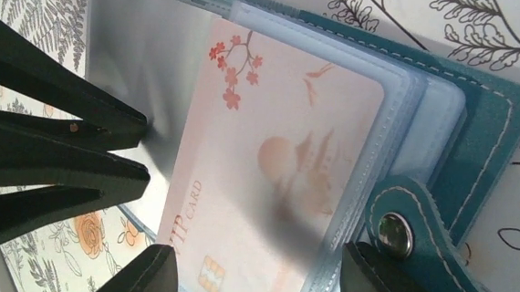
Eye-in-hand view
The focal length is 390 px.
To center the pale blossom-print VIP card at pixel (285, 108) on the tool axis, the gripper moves 0.005 m right and 0.033 m up.
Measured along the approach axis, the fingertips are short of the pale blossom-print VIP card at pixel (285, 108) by 0.020 m.
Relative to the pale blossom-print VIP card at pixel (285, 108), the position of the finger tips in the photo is lower.
